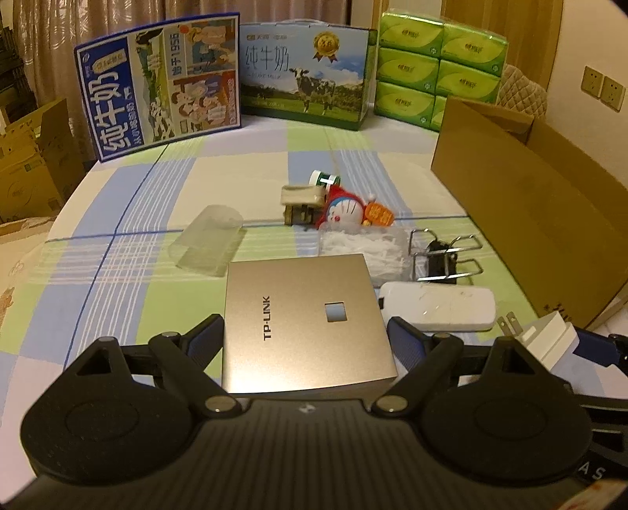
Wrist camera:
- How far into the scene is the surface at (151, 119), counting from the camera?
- 16.7 inches
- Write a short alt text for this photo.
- A black gripper faces a gold TP-LINK panel on a checked tablecloth, with small items, cartons and green tissue packs behind it.
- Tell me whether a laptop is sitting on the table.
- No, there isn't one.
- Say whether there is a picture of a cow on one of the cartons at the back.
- Yes, a carton at the back shows a black-and-white cow on grass.
